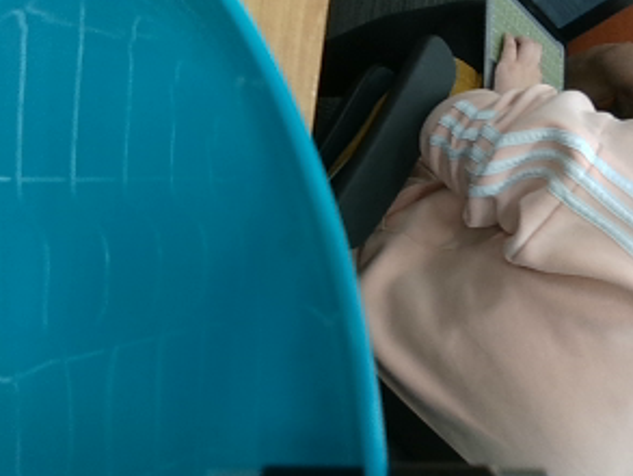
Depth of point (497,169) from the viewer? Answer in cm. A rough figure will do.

About 55 cm from the camera.

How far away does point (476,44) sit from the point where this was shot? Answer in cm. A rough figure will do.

89 cm or so.

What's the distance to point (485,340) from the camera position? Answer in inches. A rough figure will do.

It's roughly 23 in from the lens.

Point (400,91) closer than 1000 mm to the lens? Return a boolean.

True

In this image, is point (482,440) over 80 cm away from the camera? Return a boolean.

False

